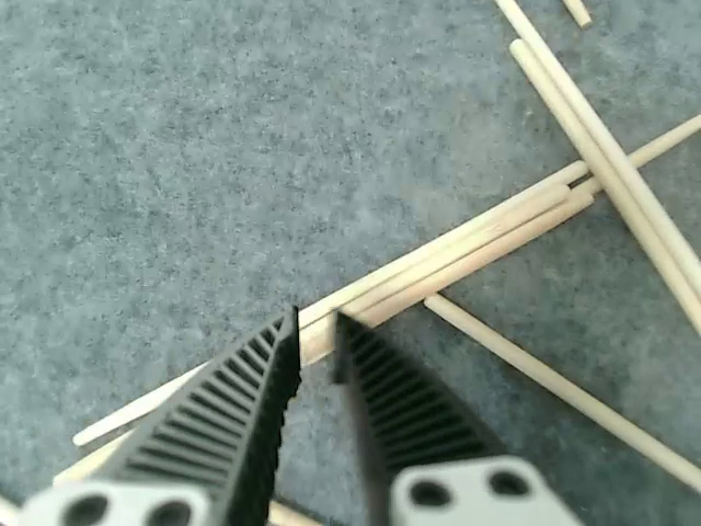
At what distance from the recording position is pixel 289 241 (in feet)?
0.584

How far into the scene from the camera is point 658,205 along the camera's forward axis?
0.165 meters

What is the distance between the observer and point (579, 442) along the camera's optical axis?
0.495ft

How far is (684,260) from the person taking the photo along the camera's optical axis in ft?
0.522

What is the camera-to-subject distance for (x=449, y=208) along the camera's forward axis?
6.91 inches

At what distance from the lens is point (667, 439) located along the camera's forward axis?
0.149 metres

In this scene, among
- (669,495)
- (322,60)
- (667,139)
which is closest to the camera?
(669,495)

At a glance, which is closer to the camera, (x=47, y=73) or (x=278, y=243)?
(x=278, y=243)

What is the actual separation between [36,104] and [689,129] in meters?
0.251

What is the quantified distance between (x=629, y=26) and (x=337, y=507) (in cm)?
20.4

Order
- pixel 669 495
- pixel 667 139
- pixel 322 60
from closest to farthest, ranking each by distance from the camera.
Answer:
pixel 669 495 < pixel 667 139 < pixel 322 60

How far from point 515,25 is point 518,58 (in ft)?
0.053

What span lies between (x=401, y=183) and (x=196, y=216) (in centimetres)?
7.7

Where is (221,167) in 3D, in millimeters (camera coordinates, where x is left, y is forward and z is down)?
(48, 189, -37)

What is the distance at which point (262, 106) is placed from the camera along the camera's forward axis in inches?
7.66

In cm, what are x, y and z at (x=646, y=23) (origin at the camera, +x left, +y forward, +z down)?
(-11.5, 19.0, -9.3)

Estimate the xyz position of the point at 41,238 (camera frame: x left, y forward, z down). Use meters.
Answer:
(0.117, 0.188, -0.010)

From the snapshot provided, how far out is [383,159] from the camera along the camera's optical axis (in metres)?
0.183

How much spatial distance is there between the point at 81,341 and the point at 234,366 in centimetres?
9.7

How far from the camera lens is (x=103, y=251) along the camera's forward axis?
0.184 m

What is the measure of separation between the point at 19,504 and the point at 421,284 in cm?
15.1

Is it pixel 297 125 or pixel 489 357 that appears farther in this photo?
pixel 297 125

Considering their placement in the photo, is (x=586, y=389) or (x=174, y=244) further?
(x=174, y=244)
